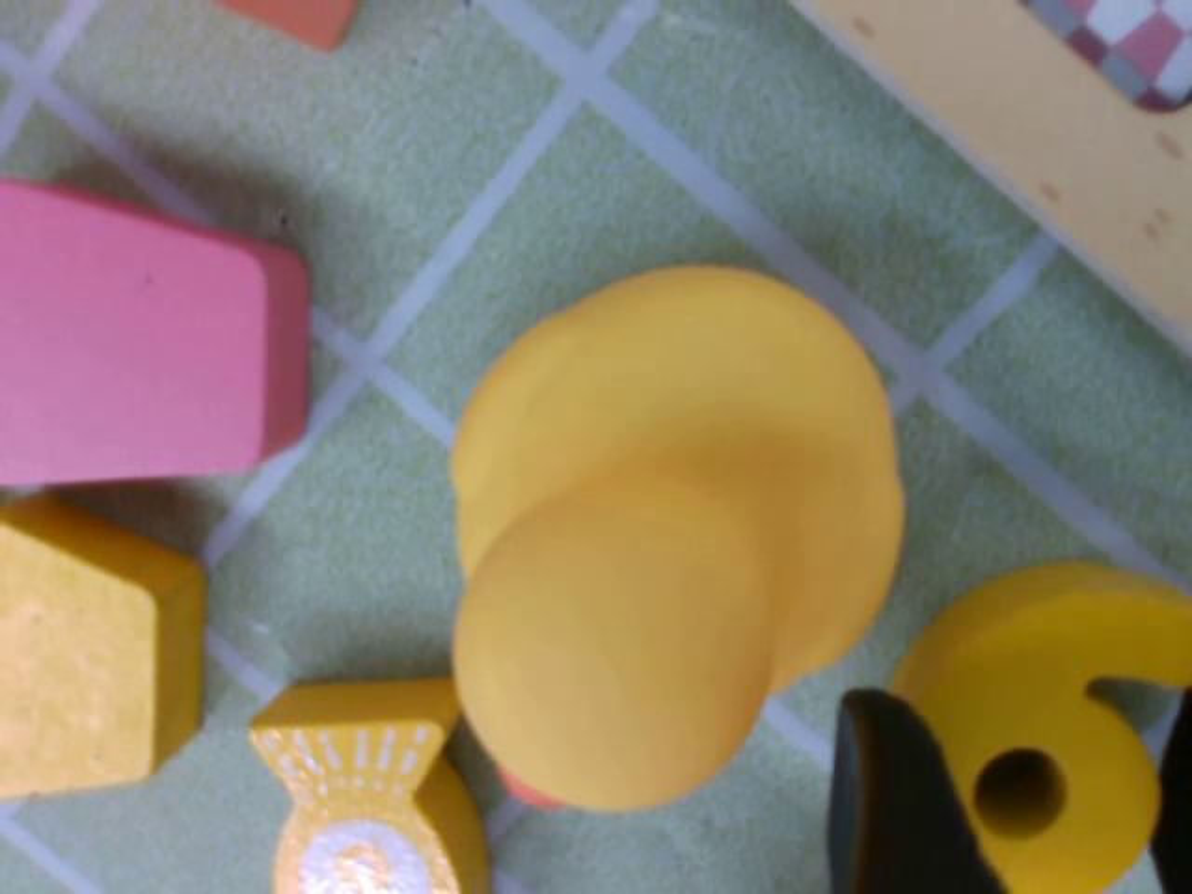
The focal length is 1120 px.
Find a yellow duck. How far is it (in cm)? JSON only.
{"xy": [680, 507], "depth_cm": 10.2}
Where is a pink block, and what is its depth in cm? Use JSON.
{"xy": [155, 334], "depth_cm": 12.1}
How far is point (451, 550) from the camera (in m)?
0.136
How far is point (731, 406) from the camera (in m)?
0.110
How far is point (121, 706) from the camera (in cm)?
13.2
